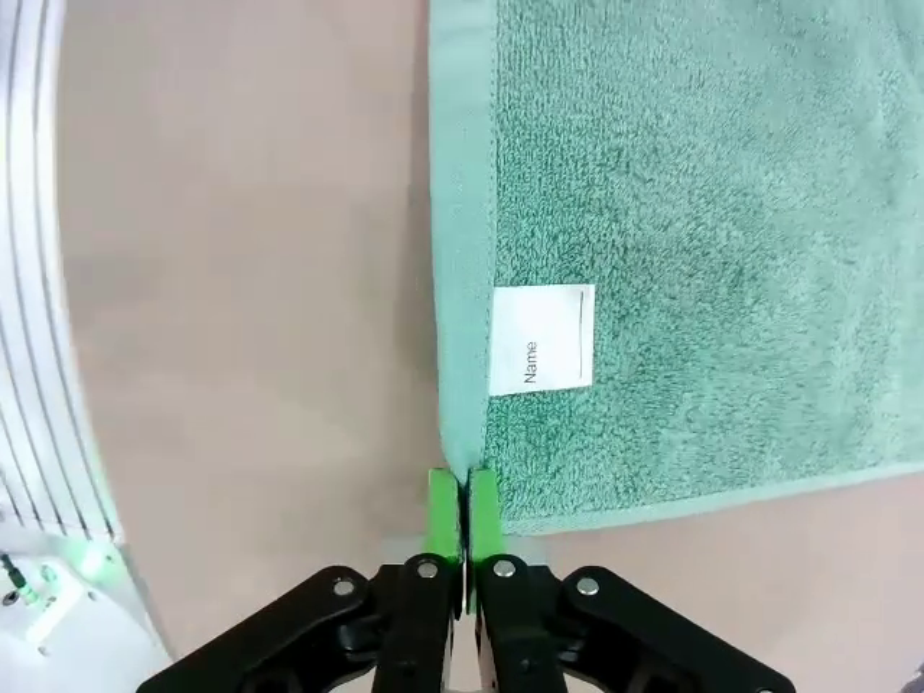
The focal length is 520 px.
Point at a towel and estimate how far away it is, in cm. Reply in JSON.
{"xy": [693, 217], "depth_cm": 14.4}
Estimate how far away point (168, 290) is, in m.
0.143
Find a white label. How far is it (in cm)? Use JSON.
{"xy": [542, 340], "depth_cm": 15.2}
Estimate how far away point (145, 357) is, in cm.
15.0
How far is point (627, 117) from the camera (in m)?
0.133
